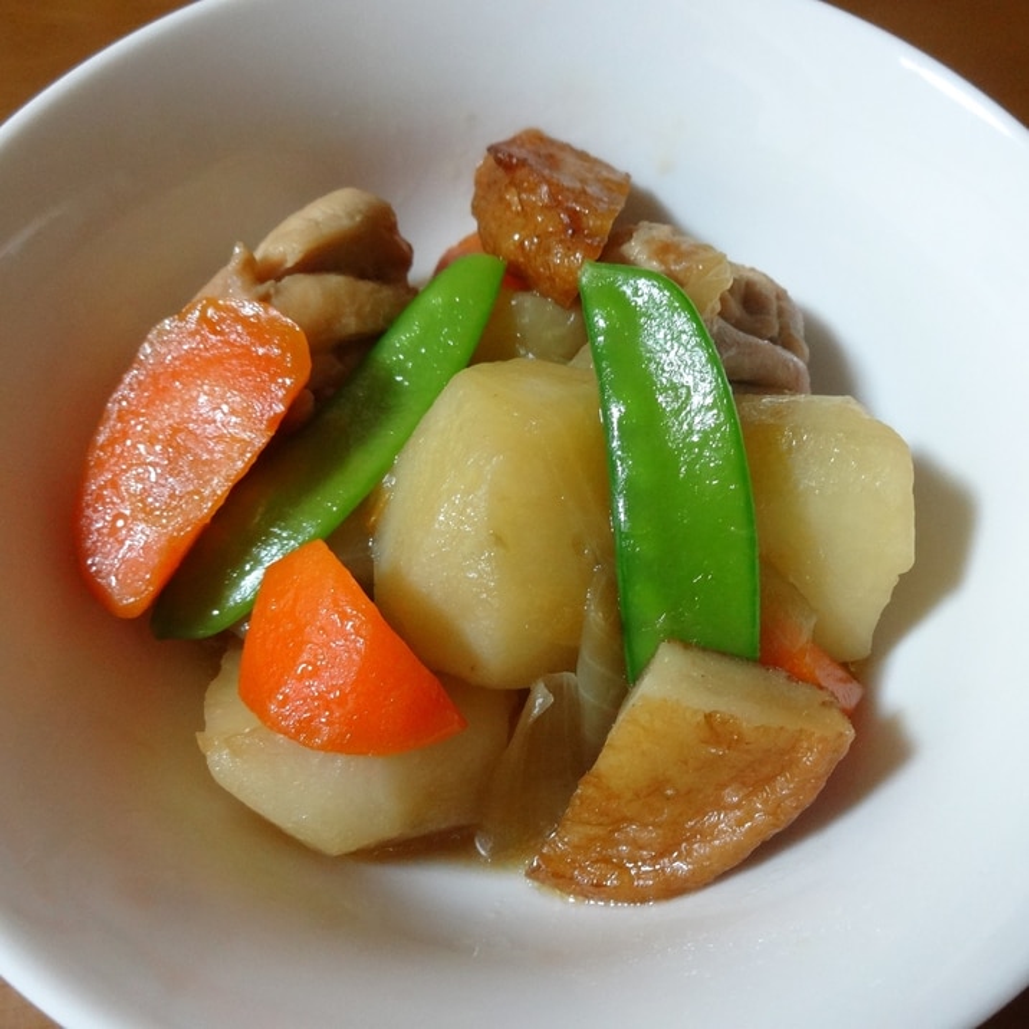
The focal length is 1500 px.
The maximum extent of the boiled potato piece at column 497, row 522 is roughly 44 millimeters.
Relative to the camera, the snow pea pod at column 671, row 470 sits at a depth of 199 millimeters.
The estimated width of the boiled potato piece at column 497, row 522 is 31 millimeters.
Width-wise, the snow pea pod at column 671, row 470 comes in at 18 millimeters.
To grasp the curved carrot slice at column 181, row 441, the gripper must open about 21 millimeters.
